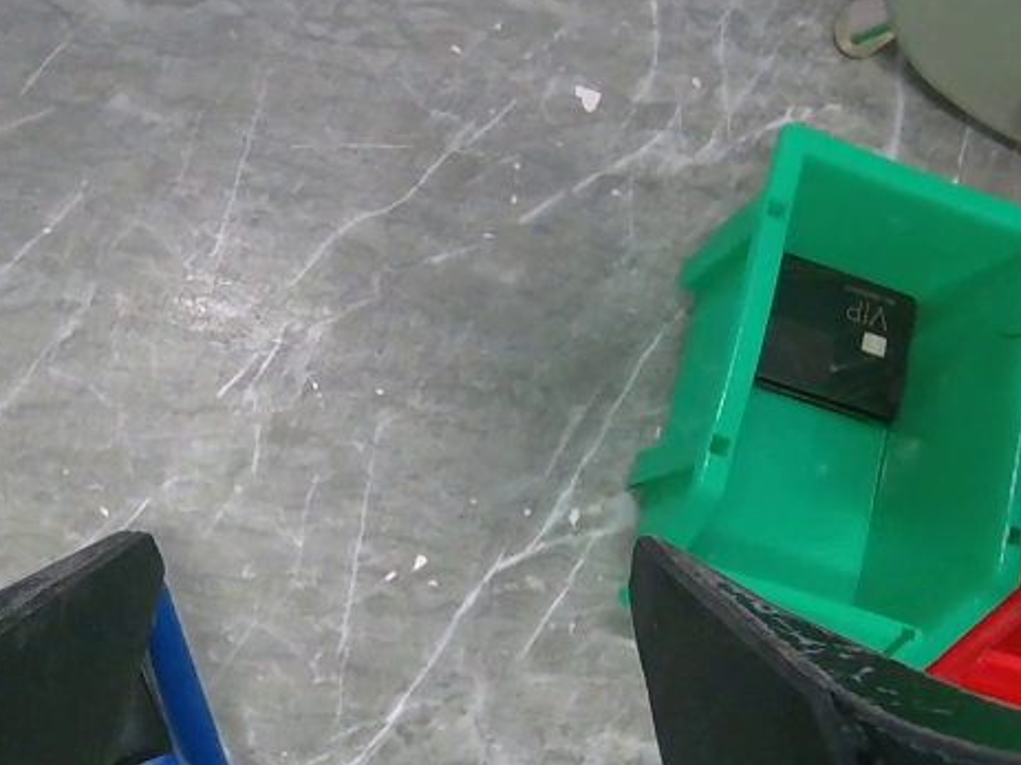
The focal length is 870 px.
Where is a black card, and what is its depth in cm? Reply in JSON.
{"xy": [836, 327], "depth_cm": 37.5}
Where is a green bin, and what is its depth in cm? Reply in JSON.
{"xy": [876, 530], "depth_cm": 36.6}
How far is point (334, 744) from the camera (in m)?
0.337
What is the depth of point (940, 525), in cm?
32.8
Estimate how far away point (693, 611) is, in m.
0.124
